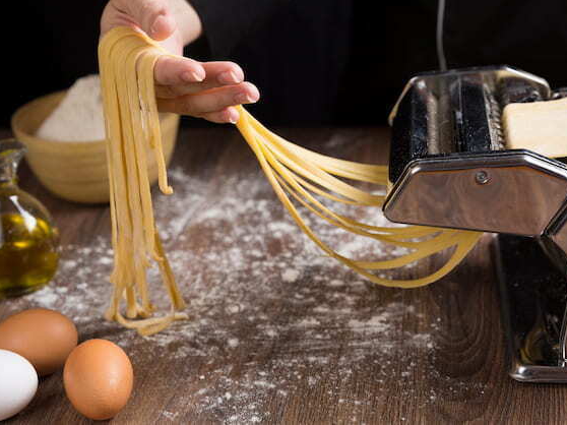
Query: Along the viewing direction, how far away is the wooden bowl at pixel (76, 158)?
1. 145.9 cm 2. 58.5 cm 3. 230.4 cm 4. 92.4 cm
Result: 4.
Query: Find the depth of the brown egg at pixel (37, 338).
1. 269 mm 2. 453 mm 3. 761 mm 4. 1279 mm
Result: 3.
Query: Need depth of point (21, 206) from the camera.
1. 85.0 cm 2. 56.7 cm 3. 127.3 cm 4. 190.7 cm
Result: 1.
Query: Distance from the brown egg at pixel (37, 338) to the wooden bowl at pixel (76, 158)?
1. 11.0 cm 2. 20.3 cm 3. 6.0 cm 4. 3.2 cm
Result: 2.
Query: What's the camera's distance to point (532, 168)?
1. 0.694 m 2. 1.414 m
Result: 1.
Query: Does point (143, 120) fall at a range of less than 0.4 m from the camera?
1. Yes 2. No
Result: 2.
